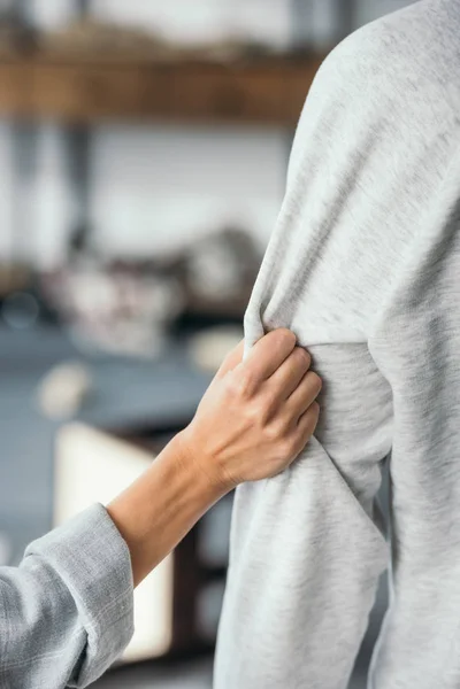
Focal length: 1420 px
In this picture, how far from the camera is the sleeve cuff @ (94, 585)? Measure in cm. 99.3
